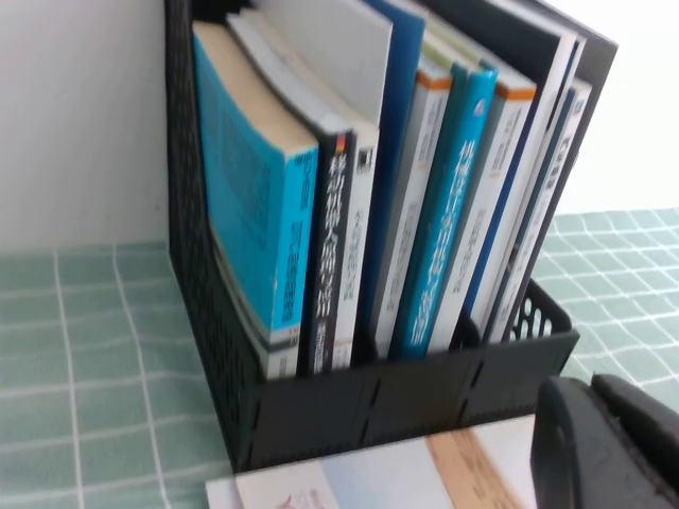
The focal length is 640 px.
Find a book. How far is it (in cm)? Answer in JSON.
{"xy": [260, 206], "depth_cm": 33.8}
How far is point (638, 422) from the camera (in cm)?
9.6
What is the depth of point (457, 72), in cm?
32.6
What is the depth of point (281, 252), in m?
0.333
